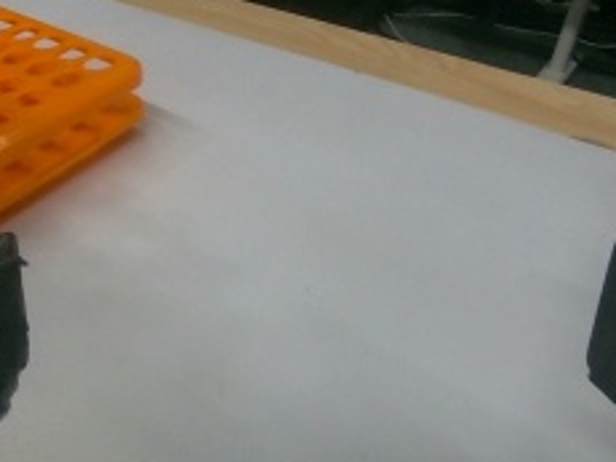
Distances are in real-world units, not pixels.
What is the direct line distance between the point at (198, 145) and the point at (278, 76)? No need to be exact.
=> As the crow flies, the point at (198, 145) to the point at (278, 76) is 9 centimeters.
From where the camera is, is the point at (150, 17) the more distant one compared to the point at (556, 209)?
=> yes
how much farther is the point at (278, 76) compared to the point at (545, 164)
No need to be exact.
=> The point at (278, 76) is farther from the camera than the point at (545, 164) by 6 centimeters.
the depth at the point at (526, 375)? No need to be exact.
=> From the viewpoint of this photo, the point at (526, 375) is 23 centimeters away.
